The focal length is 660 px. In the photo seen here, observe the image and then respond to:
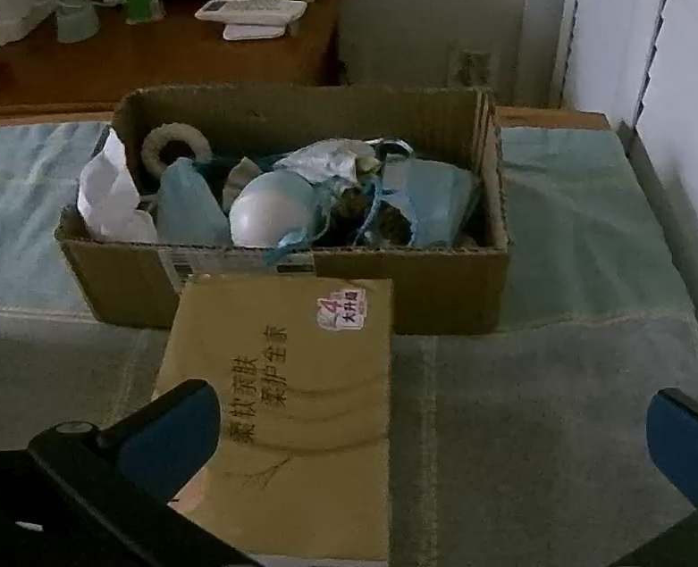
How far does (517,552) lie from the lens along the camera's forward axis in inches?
9.95

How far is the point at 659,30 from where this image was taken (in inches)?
17.04

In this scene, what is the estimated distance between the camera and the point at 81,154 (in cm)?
48.2

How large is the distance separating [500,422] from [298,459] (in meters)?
0.108

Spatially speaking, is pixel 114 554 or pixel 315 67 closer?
pixel 114 554

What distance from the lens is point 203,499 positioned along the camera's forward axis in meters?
0.219

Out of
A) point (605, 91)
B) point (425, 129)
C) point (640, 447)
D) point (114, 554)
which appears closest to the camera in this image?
point (114, 554)

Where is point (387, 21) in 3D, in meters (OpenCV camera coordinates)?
(0.053, -0.403, 0.977)

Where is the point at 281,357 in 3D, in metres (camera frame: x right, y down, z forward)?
(-0.027, 0.029, 0.261)

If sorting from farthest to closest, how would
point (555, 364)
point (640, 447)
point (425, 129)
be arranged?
point (425, 129)
point (555, 364)
point (640, 447)

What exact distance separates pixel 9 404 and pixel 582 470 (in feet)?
0.944

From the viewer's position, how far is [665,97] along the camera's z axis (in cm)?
43.0

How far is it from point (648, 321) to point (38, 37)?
0.828m

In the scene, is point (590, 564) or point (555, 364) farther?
point (555, 364)

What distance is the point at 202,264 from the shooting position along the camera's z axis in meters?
0.309

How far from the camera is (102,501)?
76 millimetres

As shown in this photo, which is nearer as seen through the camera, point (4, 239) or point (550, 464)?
point (550, 464)

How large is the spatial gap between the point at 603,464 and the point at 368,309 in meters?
0.125

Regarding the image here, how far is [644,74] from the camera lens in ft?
1.511

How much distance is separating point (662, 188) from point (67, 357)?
40.4 cm

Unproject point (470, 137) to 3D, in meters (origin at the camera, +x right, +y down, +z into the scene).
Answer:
(0.074, -0.090, 0.401)

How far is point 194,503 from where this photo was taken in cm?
21.8

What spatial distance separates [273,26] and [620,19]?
39.2cm
